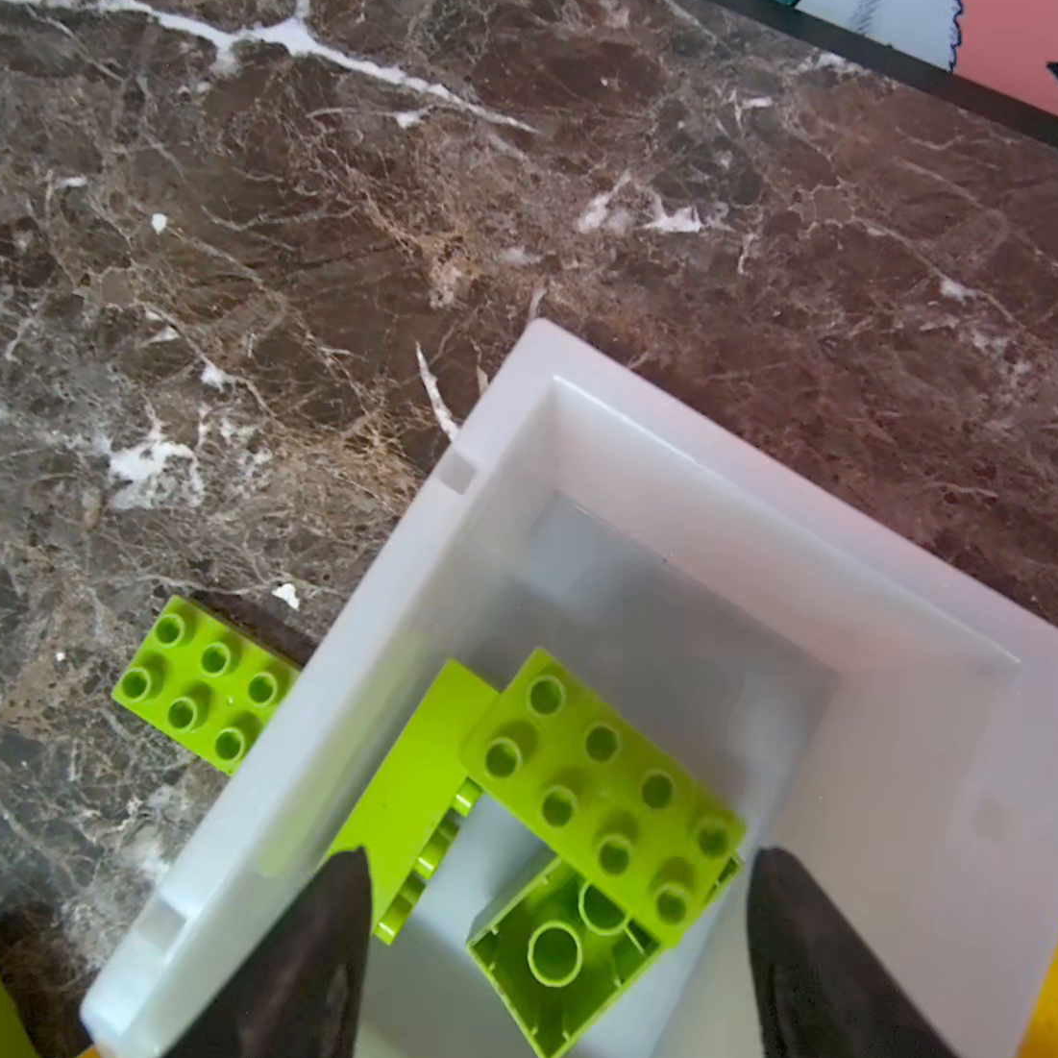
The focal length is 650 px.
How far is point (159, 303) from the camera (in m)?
0.22
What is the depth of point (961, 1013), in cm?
10.4
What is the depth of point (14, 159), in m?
0.23
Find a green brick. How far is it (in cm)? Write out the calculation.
Pixel: (596, 789)
Edge pixels: (494, 702), (716, 893)
Apparent size = √((716 − 494)² + (893 − 702)²) = 293 px
Actual size ≈ 6.3 cm
Depth = focal length × actual size / apparent size = 650 × 6.3 / 293 = 14.0 cm
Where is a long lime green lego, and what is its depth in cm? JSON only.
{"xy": [206, 684], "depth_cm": 18.4}
